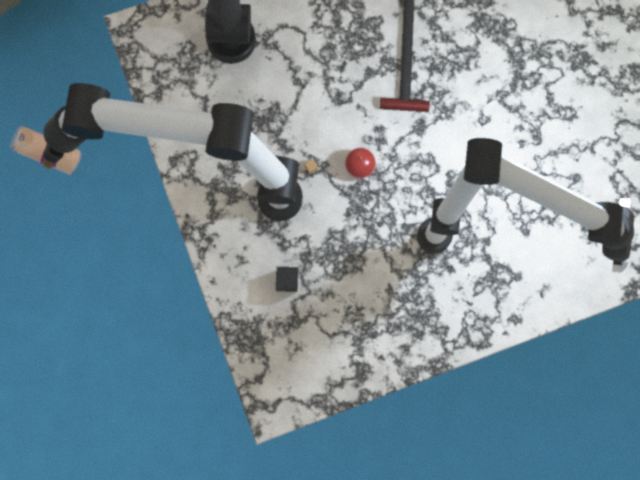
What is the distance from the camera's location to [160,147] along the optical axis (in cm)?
225.0

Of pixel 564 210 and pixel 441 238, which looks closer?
pixel 564 210

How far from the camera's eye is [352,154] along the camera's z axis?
86.46 inches

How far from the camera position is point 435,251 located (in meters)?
2.182

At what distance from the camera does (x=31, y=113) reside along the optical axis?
9.615 ft

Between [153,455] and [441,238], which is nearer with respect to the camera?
[441,238]

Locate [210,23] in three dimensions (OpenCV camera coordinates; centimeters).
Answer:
(-23.5, -46.4, 216.8)

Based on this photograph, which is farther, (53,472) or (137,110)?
(53,472)

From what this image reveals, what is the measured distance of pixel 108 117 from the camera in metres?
1.815

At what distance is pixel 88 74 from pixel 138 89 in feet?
2.450

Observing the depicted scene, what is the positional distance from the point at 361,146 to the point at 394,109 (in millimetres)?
111

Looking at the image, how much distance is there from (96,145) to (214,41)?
83.6 cm

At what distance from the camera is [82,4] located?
9.855 ft

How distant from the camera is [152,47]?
7.541 ft

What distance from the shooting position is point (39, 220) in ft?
9.400

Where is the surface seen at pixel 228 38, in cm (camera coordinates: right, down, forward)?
(-19.8, -43.6, 218.9)

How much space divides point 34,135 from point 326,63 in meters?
0.674
